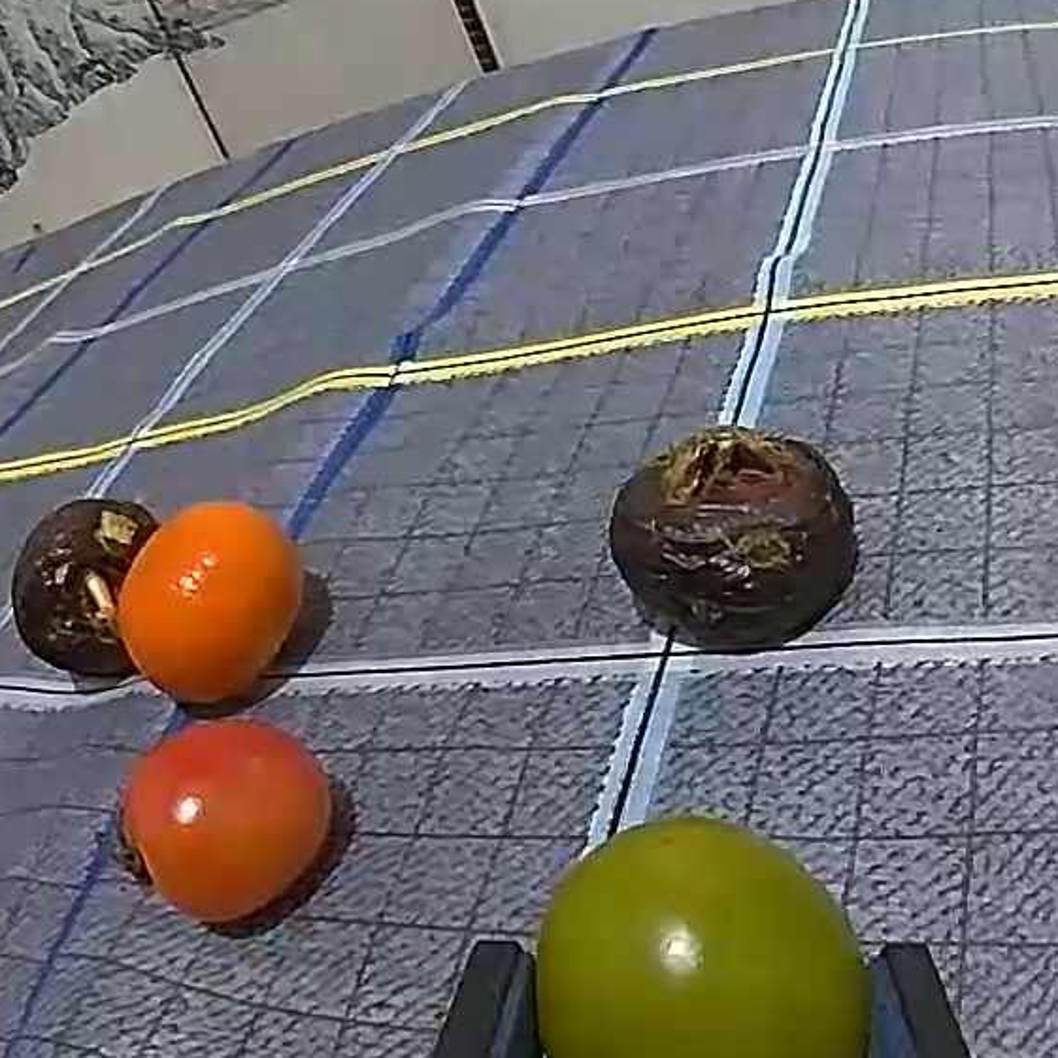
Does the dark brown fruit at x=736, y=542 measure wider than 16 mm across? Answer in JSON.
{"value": true}

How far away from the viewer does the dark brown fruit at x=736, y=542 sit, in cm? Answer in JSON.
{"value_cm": 17.9}

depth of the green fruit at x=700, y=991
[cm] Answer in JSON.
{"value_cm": 10.8}

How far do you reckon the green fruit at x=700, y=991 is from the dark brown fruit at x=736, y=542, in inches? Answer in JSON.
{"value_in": 3.5}

